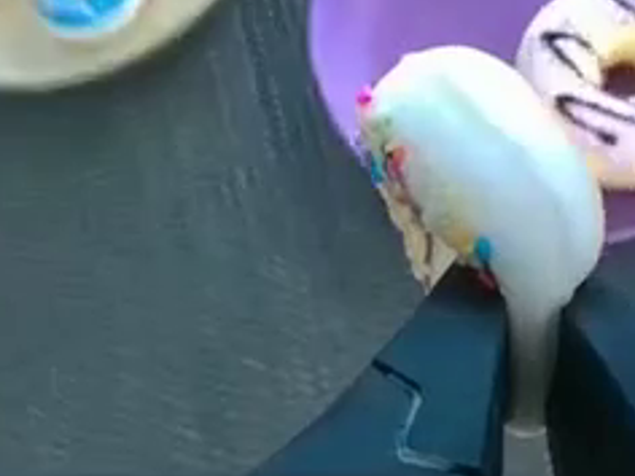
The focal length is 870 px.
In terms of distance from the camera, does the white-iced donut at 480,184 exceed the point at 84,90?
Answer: No
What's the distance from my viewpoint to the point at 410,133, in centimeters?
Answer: 10.6
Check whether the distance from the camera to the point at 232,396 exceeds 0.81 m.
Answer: No
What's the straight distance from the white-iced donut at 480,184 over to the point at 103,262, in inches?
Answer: 11.2
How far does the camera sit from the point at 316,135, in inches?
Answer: 14.1
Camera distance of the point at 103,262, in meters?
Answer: 0.365
